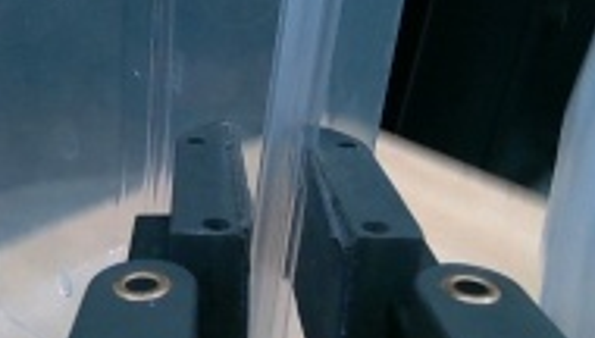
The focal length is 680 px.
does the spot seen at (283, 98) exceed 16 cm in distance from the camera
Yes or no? No.
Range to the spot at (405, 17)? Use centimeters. 155.7 cm.
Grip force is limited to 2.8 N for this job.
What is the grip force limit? The grip force limit is 2.8 N.
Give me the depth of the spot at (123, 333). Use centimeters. 6.0 cm.
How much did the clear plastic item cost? Can't tell from the photo.
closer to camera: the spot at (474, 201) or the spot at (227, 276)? The spot at (227, 276).
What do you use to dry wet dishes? A dish towel.
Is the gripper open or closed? It is slightly open, with a narrow gap between its jaws.
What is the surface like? It is a pale, light beige surface with a dark area behind it.
